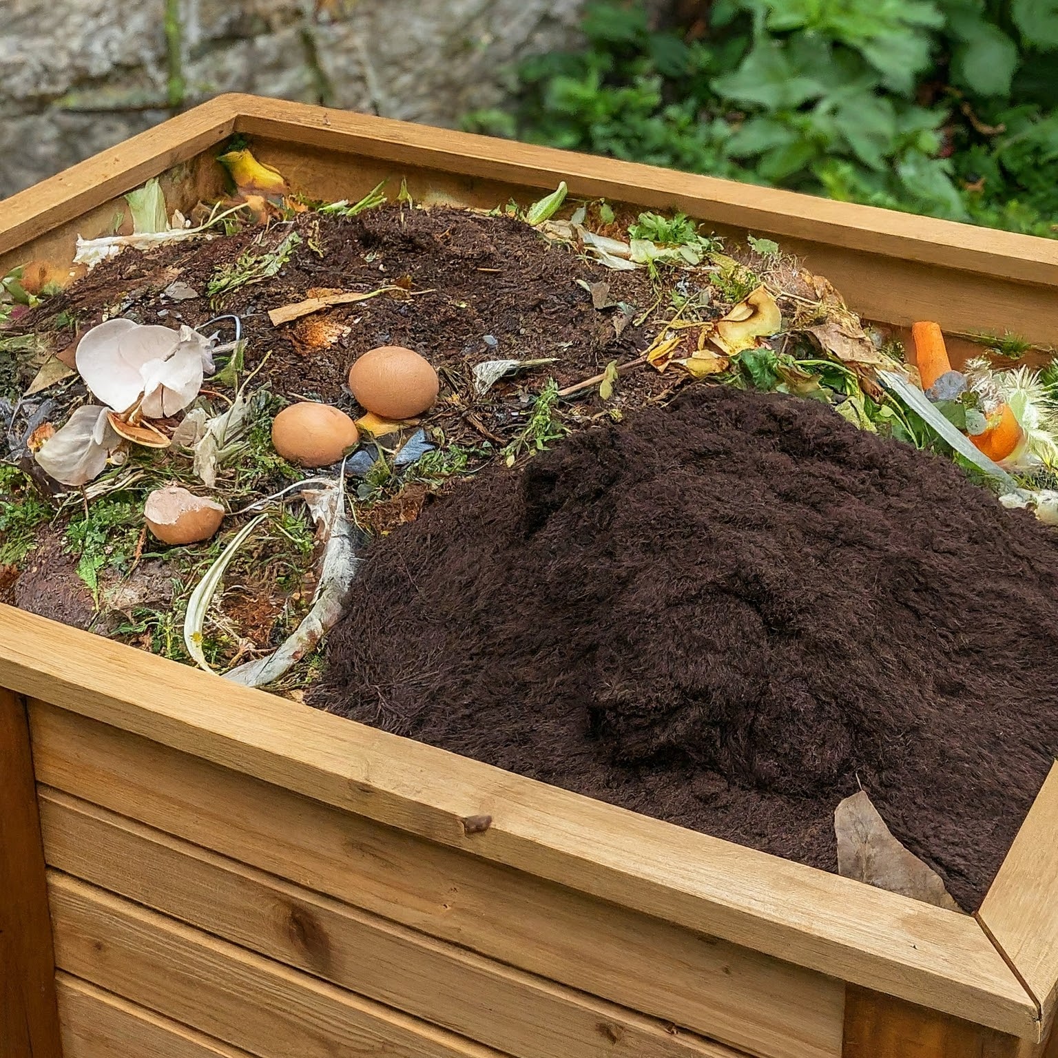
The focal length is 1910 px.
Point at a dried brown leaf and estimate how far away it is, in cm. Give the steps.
Position in the image: (882, 855)
Edge pixels: (834, 811), (957, 910)
Size in pixels = sqrt((957 - 834)**2 + (910 - 811)**2) = 158 px
Real size ~ 7.6 cm
Depth = focal length * real size / size in pixels = 1910 * 7.6 / 158 = 91.9 cm
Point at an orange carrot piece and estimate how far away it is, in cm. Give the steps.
Position in the image: (930, 353)
Edge pixels: (925, 321), (932, 384)
Size in pixels = sqrt((932 - 925)**2 + (384 - 321)**2) = 63 px
Real size ~ 4.4 cm
Depth = focal length * real size / size in pixels = 1910 * 4.4 / 63 = 133.4 cm
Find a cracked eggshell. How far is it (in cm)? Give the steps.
Position in the image: (143, 365)
Edge pixels: (75, 359), (202, 371)
Size in pixels = sqrt((202 - 75)**2 + (371 - 359)**2) = 128 px
Real size ~ 7.9 cm
Depth = focal length * real size / size in pixels = 1910 * 7.9 / 128 = 117.9 cm
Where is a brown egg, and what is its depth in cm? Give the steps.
Position in the image: (394, 382)
Edge pixels: (349, 372), (436, 392)
Size in pixels = sqrt((436 - 349)**2 + (392 - 372)**2) = 89 px
Real size ~ 5.5 cm
Depth = focal length * real size / size in pixels = 1910 * 5.5 / 89 = 118.0 cm
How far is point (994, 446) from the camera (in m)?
1.25
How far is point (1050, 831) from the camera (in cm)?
89.7
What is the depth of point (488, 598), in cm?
105.5
